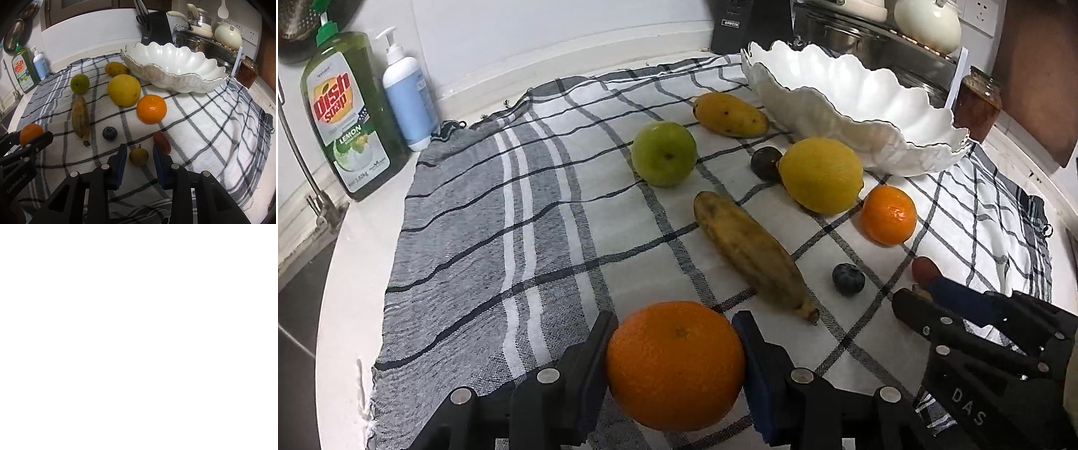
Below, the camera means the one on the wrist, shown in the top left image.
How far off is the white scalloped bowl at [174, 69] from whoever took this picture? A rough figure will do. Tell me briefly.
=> Depth: 29 cm.
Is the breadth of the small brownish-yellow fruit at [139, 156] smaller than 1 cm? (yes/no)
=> No.
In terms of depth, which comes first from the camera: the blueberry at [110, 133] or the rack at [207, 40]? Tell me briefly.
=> Looks like the blueberry.
